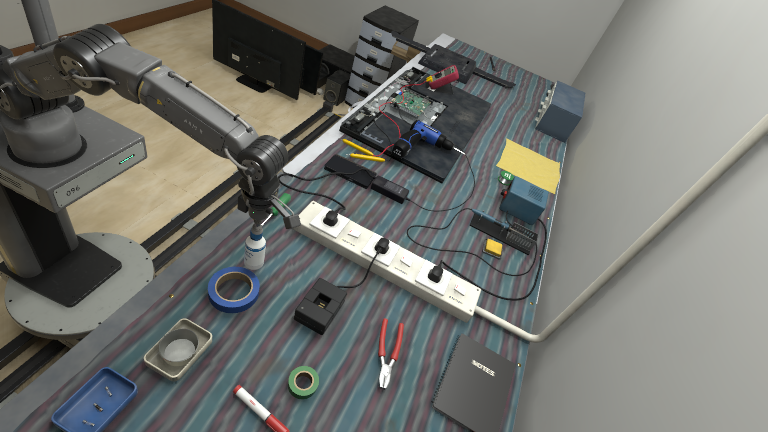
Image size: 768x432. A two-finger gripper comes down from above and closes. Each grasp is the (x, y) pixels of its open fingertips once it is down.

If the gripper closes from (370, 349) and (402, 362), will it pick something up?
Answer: Yes

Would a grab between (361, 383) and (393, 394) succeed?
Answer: No

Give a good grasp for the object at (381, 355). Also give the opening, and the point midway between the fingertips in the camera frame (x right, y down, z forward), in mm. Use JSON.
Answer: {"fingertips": [[373, 350], [401, 358]], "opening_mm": 69, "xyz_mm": [8, 320, 969]}

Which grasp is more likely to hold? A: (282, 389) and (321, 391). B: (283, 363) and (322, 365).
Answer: A

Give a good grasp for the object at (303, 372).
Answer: [[283, 378], [321, 389]]

